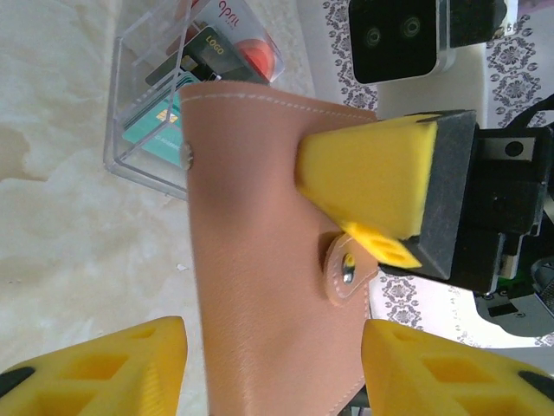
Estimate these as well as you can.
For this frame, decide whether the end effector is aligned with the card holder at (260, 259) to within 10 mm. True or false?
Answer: false
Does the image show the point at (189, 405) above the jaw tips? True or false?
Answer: false
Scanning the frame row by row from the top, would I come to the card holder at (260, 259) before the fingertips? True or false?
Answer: true
